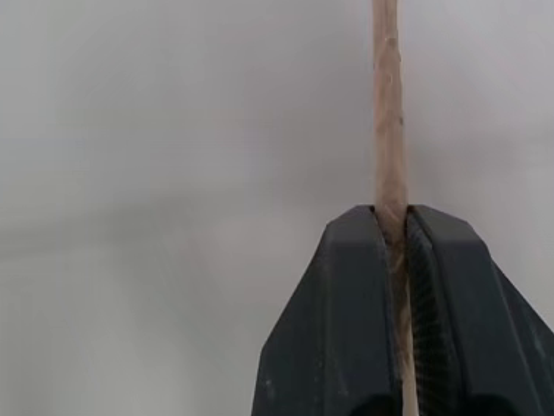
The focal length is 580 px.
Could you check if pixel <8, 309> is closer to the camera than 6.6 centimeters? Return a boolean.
false
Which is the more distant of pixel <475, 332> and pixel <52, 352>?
pixel <52, 352>
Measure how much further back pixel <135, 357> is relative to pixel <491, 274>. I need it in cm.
6.0
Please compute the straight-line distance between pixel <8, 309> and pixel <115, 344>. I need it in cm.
2.6
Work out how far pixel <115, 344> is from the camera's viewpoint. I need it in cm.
13.2
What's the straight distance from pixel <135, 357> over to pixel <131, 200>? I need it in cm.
3.7
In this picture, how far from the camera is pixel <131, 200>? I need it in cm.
14.5
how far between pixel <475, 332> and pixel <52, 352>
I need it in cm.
10.0
